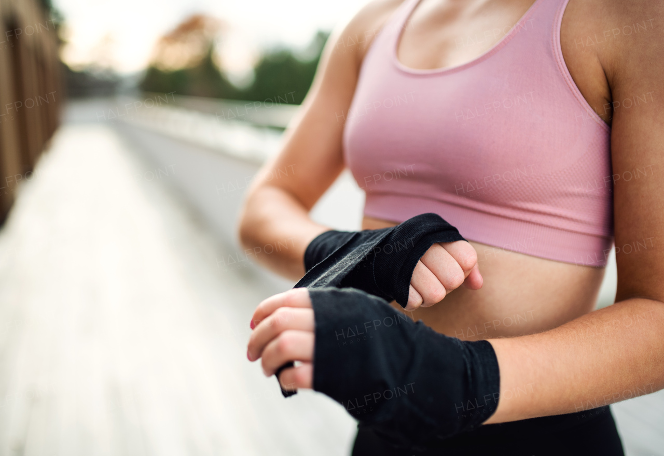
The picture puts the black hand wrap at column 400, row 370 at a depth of 47.7 centimeters.
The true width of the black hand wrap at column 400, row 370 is 8.8 centimeters.
